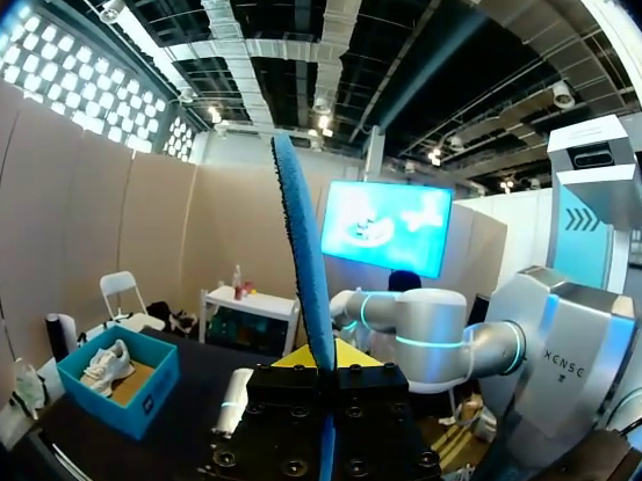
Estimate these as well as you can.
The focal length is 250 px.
**Question:** Kindly provide the distance between point [223, 93] and point [503, 77]. Report lengths in centimeters. Tell me briefly.
**Answer:** Best guess: 656 cm.

**Question:** Kindly provide the distance between point [468, 278] and point [300, 103]. Report lengths in centimeters. Tell me briefly.
**Answer:** Best guess: 574 cm.

**Question:** Kindly provide the distance between point [192, 116] and point [480, 96]. Report lengths in centimeters. Tell me briefly.
**Answer:** Best guess: 789 cm.

**Question:** Can you see whether point [268, 240] or point [480, 96] is farther from the camera? Answer in a sentence.
**Answer:** Point [480, 96] sits farther back.

**Question:** Looking at this photo, what's the depth of point [468, 278] in centimeters? Answer in a sentence.
**Answer:** That's 226 cm.

**Question:** camera to point [223, 93] distance pls
Report lengths in centimeters. Answer in a sentence.
**Answer:** It's roughly 539 cm from the lens.

